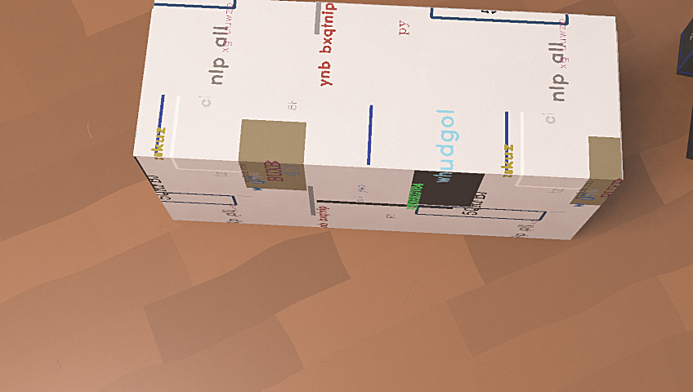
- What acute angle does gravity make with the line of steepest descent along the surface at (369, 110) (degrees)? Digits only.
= 90
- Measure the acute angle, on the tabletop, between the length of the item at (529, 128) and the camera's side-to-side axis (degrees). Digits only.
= 3
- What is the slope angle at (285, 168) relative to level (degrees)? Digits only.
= 90
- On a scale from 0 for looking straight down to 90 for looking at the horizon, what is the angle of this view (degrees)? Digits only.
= 18
